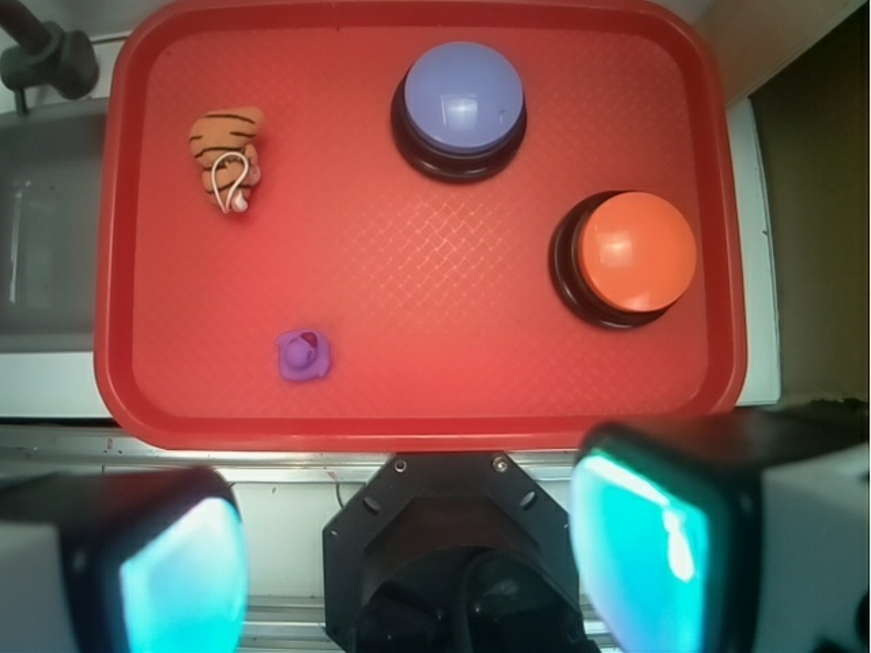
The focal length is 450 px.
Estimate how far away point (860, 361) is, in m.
0.234
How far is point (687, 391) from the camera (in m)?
0.286
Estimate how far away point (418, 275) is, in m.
0.288
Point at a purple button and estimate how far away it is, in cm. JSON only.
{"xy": [464, 89], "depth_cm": 25.8}
